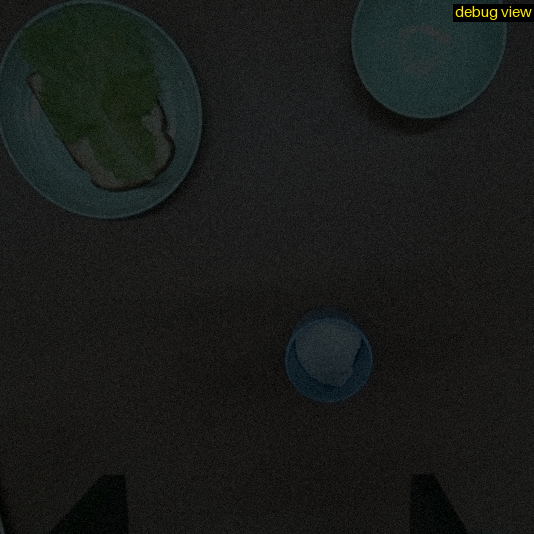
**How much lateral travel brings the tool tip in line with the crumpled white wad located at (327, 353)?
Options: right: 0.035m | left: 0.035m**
right: 0.035m

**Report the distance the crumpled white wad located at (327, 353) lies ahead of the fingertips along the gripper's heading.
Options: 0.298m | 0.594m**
0.298m

